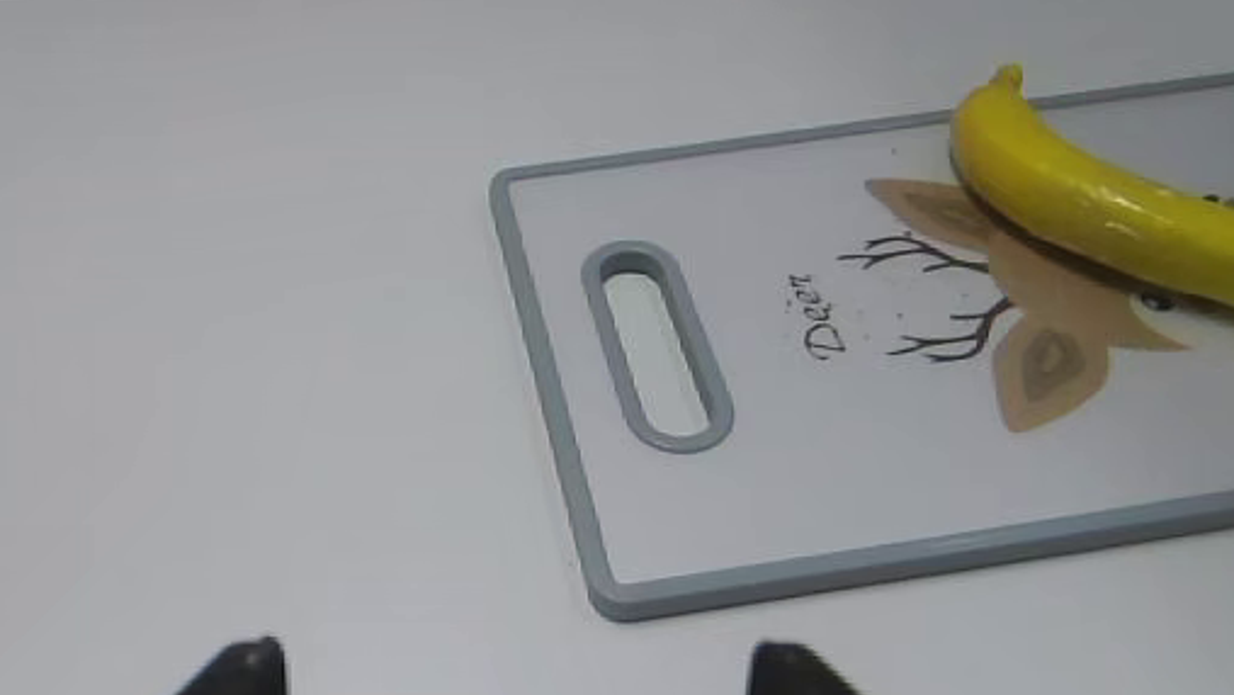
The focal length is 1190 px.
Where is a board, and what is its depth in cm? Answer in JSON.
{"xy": [800, 477], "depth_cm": 40.1}
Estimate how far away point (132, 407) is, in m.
0.437
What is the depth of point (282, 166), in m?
0.526
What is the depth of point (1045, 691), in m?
0.355
